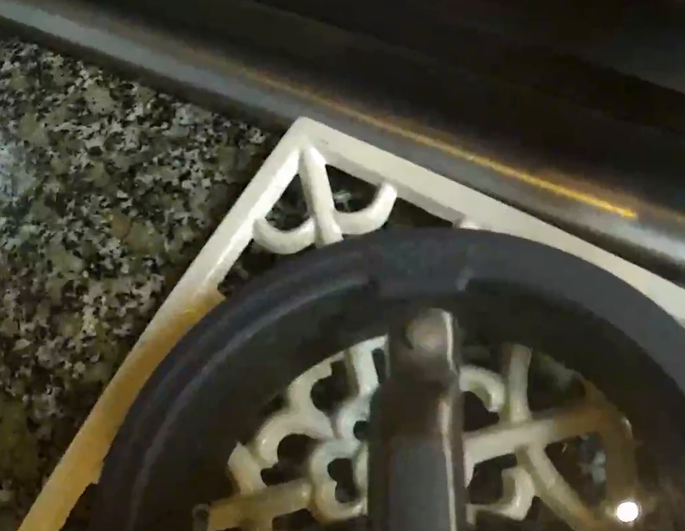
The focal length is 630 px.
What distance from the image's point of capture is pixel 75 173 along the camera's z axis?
0.250 metres

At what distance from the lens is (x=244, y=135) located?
0.241 metres

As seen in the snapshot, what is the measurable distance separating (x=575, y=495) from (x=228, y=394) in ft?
0.303

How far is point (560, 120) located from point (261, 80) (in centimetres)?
11.1

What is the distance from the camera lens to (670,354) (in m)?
0.118

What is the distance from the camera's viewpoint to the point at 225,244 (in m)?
0.201

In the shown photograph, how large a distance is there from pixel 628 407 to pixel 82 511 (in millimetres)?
153

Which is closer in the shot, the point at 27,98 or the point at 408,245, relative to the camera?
the point at 408,245

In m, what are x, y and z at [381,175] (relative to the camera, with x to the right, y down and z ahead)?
(0.012, -0.029, 0.200)

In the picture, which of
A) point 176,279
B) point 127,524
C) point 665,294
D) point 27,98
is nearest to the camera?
point 127,524

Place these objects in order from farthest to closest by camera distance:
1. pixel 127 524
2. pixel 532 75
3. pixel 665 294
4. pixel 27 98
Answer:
pixel 27 98 → pixel 532 75 → pixel 665 294 → pixel 127 524

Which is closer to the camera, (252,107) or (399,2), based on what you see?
(399,2)

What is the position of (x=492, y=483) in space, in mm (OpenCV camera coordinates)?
(39, 57, 158)

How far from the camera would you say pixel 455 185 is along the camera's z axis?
0.193 m

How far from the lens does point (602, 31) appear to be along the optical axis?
224mm

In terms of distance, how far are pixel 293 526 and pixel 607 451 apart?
0.289ft

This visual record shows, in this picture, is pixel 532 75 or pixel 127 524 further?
pixel 532 75

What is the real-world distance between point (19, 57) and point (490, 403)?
255 millimetres

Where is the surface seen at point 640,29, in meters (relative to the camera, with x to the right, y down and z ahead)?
(0.108, -0.089, 0.222)

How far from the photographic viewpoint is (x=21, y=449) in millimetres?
206

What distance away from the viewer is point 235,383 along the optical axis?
142mm

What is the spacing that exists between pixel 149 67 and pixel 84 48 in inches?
1.46

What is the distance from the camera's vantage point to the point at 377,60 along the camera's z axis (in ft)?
0.771
